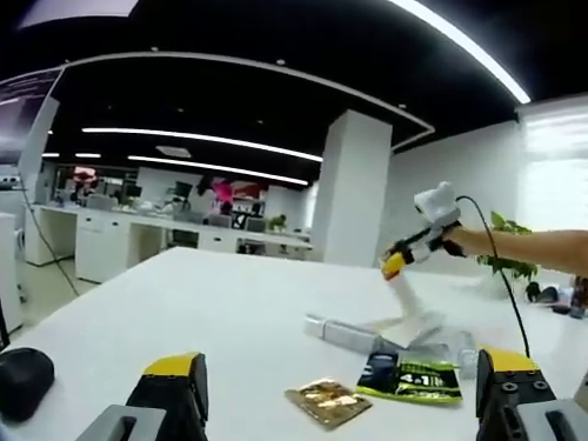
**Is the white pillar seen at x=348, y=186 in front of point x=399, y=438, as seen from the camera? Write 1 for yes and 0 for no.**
0

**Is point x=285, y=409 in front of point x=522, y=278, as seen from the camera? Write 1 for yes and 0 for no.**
1

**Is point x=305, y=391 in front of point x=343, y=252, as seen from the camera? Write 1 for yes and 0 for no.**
1

